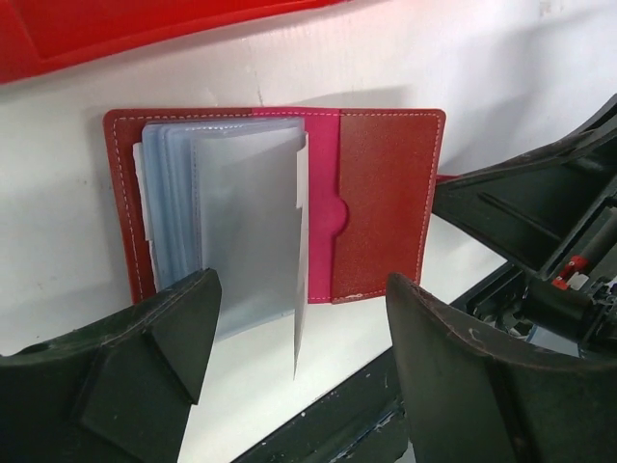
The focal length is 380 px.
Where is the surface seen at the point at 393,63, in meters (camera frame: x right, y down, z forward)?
(0.043, -0.091, 0.200)

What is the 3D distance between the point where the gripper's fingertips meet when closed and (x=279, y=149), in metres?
0.05

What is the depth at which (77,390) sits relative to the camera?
0.06 meters

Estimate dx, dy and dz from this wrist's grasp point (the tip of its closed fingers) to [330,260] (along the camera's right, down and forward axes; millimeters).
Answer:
(14, -3, 47)

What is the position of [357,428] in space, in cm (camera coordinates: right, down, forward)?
(3.4, 15.0, 29.0)

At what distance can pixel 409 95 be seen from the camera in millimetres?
213

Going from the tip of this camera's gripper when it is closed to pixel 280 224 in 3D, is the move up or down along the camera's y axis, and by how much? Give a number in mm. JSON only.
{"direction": "up", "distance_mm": 21}

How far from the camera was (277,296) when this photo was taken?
18.4 cm

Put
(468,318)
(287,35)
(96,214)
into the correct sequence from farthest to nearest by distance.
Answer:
(287,35)
(96,214)
(468,318)

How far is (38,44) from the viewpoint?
87mm

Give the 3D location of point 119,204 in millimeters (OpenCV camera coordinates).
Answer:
(-73, -12, 141)

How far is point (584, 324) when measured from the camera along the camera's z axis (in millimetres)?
323

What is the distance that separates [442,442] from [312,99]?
0.488 ft

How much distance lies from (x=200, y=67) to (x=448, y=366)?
0.443 feet

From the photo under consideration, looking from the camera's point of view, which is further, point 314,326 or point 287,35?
point 314,326

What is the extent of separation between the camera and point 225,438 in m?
0.21

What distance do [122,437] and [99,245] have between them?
3.49 inches

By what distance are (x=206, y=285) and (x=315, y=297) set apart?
83 mm

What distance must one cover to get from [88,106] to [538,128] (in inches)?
12.62

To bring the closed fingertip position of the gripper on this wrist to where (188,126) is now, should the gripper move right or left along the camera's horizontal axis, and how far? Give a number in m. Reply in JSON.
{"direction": "left", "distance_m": 0.042}

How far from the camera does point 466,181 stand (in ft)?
0.72

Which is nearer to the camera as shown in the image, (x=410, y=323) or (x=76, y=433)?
(x=76, y=433)

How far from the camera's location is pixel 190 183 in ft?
0.48

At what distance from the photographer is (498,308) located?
14.35 inches

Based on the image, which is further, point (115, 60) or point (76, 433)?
point (115, 60)

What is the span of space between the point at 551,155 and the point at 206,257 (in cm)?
18.5

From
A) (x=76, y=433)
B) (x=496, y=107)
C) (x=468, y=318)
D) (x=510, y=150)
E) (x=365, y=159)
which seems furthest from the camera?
(x=510, y=150)
